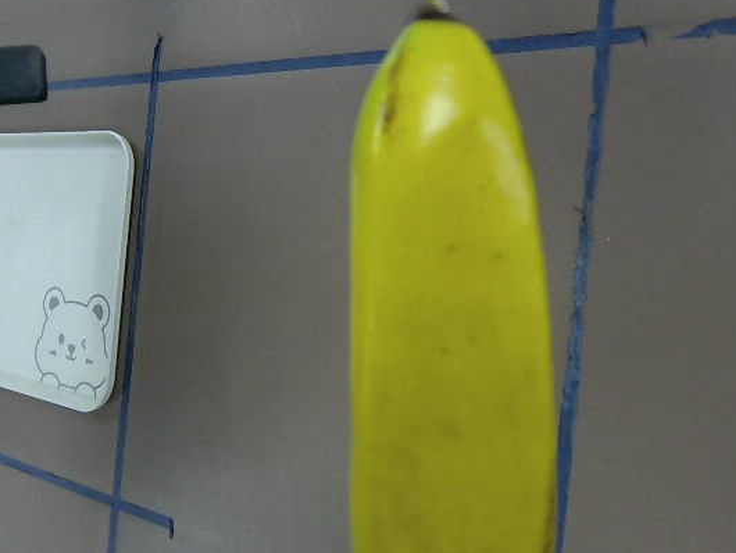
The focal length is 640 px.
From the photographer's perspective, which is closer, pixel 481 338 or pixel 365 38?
pixel 481 338

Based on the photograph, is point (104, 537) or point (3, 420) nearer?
point (104, 537)

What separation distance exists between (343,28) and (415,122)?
42.0 centimetres

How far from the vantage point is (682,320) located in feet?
1.224

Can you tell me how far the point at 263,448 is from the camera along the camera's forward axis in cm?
52.2

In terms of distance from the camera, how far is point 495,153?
0.112 m

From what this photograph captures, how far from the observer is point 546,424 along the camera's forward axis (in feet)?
0.370

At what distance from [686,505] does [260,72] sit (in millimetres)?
440

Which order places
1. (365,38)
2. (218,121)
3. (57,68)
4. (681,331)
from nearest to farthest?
(681,331), (365,38), (218,121), (57,68)

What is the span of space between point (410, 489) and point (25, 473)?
0.689 meters

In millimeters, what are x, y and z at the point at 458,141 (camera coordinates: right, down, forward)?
(16, -23, 110)

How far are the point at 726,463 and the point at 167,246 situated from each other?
1.519ft

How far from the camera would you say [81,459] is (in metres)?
0.630

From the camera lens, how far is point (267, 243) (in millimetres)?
527

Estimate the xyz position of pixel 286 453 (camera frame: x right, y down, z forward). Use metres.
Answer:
(-0.064, 0.140, 0.511)

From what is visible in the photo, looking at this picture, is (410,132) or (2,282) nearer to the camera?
(410,132)

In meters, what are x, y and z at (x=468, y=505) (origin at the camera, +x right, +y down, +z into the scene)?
(0.017, 0.039, 0.109)

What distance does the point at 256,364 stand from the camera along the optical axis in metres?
0.529

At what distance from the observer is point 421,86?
0.375 feet

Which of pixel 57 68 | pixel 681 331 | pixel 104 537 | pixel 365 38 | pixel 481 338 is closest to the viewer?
pixel 481 338

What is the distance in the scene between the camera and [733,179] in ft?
1.186

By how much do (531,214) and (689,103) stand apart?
0.318 meters

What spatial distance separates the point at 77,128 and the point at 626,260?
0.540m
